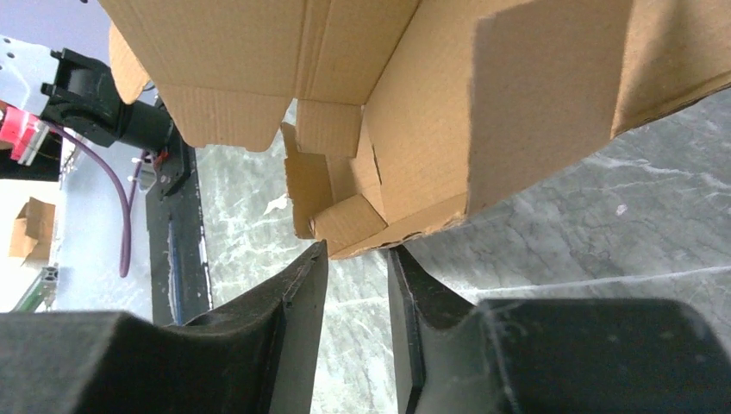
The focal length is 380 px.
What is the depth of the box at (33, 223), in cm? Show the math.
Physical size: about 34.0 cm
Edge pixels: (28, 258), (37, 200)
Apparent size = sqrt((37 - 28)^2 + (258 - 200)^2) = 59 px
Depth = focal length * physical size / apparent size = 380 * 34.0 / 59 = 219.0 cm
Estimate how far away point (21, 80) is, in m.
0.386
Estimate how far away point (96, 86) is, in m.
0.435
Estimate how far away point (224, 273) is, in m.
0.384
